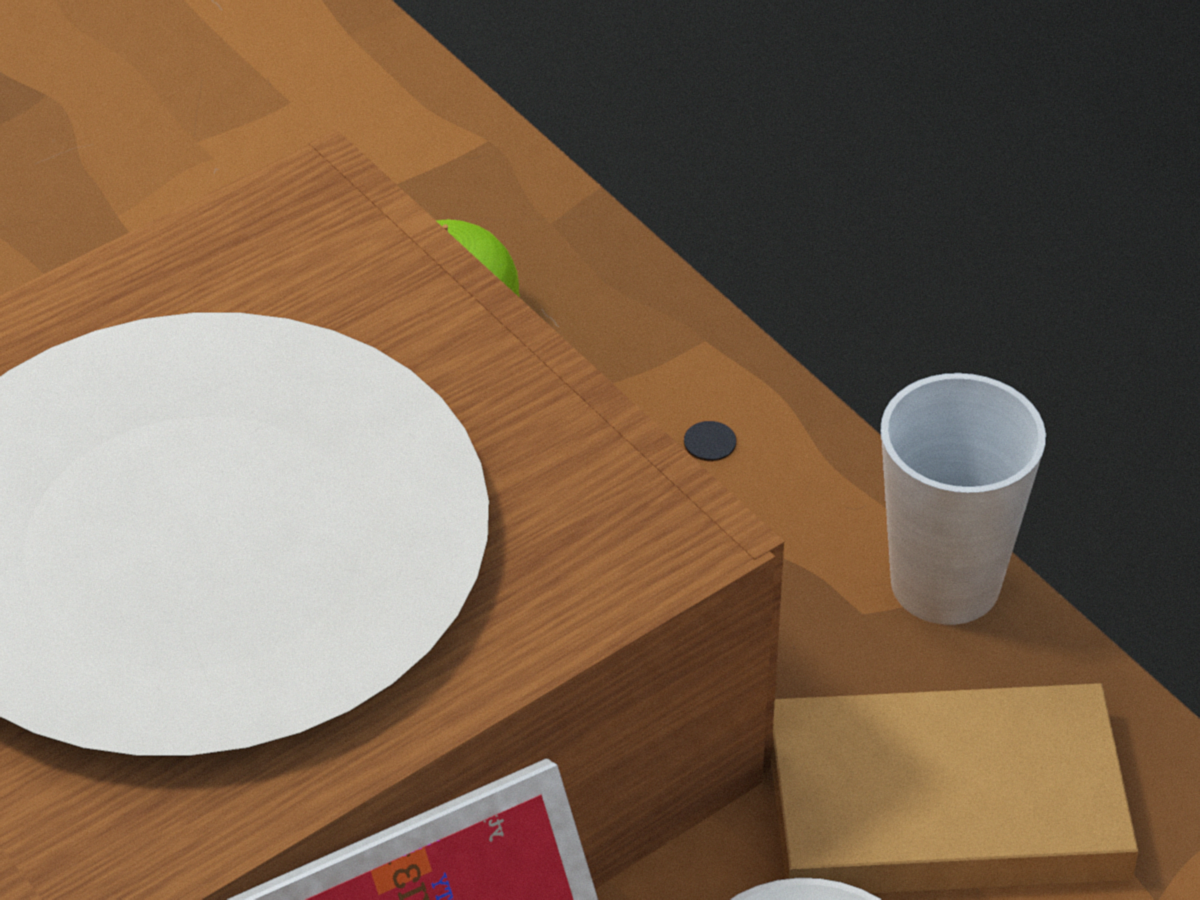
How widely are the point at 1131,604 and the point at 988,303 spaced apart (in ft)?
0.659

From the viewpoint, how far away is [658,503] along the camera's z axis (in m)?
1.304

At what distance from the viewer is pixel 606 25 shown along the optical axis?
6.968 feet

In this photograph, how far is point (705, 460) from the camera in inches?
60.02

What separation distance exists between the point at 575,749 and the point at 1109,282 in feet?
2.044

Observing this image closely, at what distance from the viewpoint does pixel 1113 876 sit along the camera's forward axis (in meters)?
1.354

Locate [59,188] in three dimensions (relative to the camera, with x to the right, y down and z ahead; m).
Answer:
(-0.280, -0.136, 1.659)

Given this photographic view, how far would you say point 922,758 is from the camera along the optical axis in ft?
4.511

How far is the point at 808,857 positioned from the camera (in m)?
1.339

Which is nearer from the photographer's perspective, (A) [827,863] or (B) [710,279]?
(A) [827,863]

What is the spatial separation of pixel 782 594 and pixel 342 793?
0.326 meters

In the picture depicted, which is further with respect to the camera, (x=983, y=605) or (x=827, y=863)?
(x=983, y=605)

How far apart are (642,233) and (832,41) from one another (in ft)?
1.060

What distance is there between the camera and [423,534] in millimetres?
1278

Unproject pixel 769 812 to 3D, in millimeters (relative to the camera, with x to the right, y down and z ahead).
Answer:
(73, 157, 1383)

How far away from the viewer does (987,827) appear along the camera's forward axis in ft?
4.429

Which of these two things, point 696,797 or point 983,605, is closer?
point 696,797
